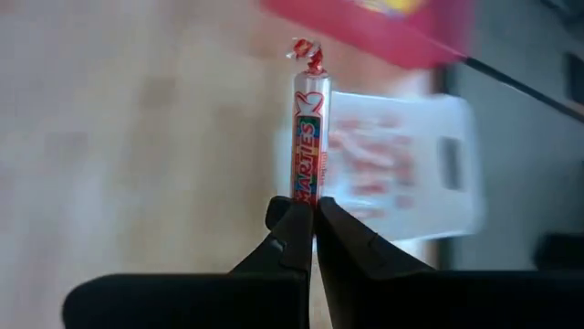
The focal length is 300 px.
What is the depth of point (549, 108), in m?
2.10
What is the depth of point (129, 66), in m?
0.25
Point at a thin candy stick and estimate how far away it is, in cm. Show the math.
Pixel: (309, 120)
Opposite edges: (294, 123), (327, 122)
Span in pixels = √((327 − 294)² + (123 − 122)²) = 33 px
True span ≈ 1.2 cm
Distance from the camera = focal length × true span / span in pixels = 300 × 1.2 / 33 = 10.9 cm
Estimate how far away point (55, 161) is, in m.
0.23
